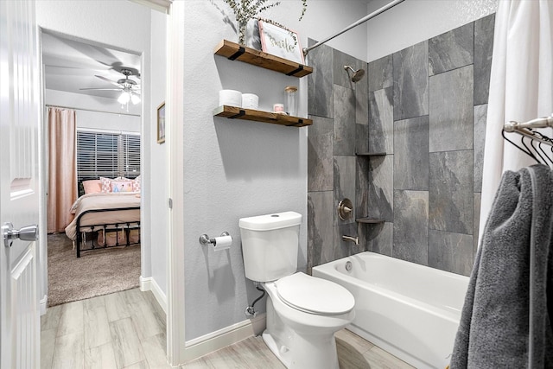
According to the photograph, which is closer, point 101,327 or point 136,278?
point 101,327

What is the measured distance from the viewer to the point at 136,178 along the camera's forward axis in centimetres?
619

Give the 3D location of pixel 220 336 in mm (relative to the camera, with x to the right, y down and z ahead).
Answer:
(-358, 977, 1761)

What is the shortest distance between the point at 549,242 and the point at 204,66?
173cm

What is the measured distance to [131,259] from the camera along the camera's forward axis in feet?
11.5

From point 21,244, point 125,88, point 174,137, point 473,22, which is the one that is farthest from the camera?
point 125,88

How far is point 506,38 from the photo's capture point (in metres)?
1.18

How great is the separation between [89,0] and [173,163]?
5.91 feet

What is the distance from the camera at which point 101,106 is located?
5.72m

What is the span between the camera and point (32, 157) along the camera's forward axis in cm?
102

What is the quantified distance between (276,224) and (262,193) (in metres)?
0.31

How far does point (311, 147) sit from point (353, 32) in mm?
1232

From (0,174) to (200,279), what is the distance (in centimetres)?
123

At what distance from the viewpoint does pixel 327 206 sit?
2.33 meters

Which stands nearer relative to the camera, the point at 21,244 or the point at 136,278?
the point at 21,244

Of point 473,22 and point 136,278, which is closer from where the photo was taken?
point 473,22

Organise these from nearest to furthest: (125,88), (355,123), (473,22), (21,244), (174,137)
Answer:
(21,244)
(174,137)
(473,22)
(355,123)
(125,88)

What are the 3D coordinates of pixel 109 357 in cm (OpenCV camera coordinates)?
(-102, 105, 167)

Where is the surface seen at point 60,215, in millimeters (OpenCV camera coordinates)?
(-4094, 591, 5207)

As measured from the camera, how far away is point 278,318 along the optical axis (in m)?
1.80

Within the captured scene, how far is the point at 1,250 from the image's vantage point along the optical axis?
0.63 metres

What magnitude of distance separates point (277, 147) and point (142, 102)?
149cm

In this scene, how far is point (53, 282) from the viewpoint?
2799 millimetres
